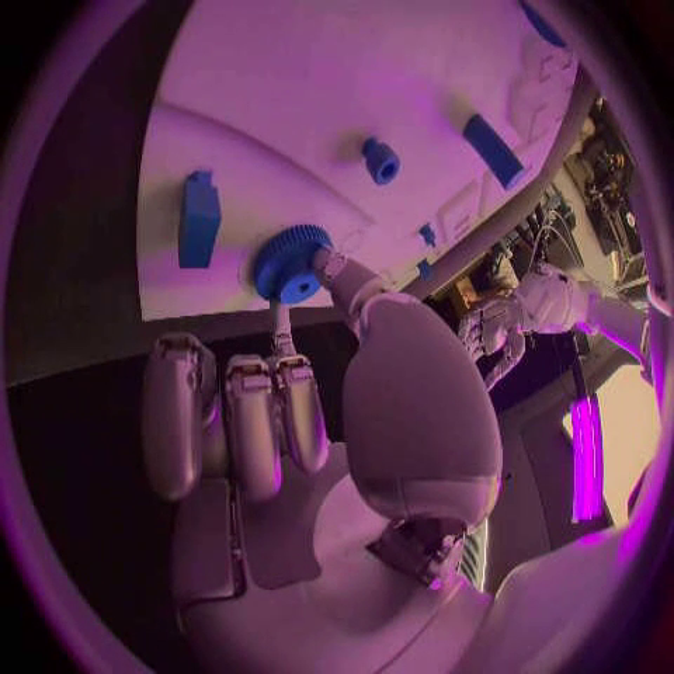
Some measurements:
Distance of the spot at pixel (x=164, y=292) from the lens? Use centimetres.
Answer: Approximately 8.7 centimetres
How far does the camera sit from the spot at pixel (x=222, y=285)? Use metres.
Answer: Approximately 0.115 metres
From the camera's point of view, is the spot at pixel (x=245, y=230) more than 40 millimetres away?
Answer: Yes
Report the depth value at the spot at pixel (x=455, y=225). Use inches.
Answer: Approximately 7.6 inches
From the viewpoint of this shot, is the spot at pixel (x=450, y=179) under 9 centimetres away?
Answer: No
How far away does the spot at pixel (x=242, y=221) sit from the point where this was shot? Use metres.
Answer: Approximately 0.084 metres
